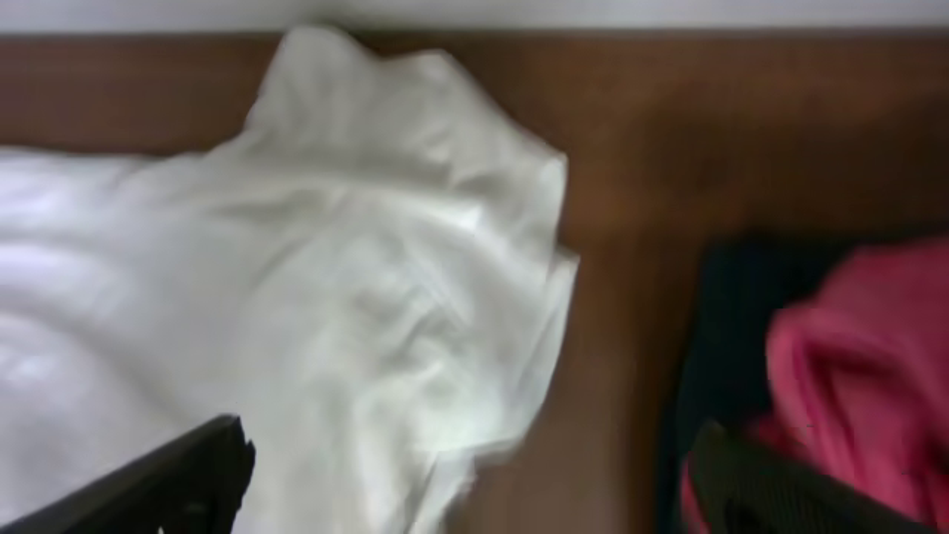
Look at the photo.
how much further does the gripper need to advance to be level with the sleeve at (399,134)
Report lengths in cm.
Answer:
21.4 centimetres from the fingertips.
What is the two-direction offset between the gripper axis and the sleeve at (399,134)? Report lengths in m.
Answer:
Move the gripper 0.042 metres to the left and 0.024 metres up.
